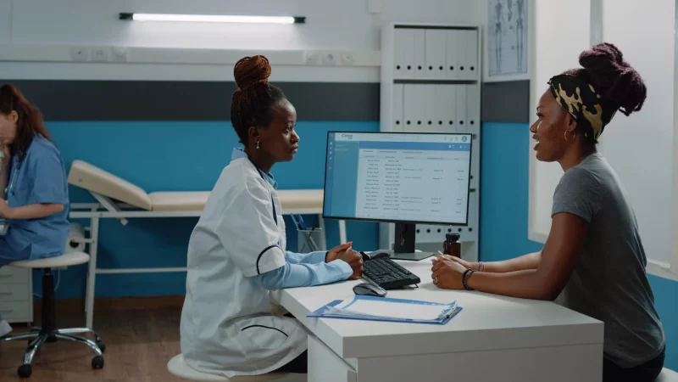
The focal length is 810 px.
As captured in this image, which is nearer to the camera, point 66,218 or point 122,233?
point 66,218

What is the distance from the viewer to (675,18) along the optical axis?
2822 mm

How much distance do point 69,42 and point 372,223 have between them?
79.5 inches

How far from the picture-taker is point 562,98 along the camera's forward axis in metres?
1.93

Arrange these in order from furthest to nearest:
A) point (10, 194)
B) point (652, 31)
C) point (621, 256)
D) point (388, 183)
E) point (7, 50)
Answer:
point (7, 50)
point (10, 194)
point (652, 31)
point (388, 183)
point (621, 256)

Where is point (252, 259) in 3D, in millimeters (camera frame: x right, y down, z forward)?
(-204, 162, 1914)

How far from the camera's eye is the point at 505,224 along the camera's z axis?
4.41 m

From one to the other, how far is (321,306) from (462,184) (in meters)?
0.85

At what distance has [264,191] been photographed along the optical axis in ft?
6.59

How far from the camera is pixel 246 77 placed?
2100 millimetres

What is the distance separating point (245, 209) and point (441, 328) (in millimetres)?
596

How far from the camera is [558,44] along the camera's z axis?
380 centimetres

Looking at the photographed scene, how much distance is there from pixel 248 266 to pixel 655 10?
1995 millimetres

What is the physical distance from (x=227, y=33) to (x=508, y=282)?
3152mm

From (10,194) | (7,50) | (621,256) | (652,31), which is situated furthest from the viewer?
(7,50)

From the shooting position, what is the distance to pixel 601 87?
6.21 ft

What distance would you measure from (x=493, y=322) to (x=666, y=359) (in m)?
1.84

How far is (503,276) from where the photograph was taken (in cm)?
192

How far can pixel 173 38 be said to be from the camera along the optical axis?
459 centimetres

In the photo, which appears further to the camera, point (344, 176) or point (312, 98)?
point (312, 98)

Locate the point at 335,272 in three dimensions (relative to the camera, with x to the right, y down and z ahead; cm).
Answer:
(-1, 21, 207)

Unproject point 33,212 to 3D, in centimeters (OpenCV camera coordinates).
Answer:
(-135, 10, 356)

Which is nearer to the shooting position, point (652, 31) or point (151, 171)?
point (652, 31)
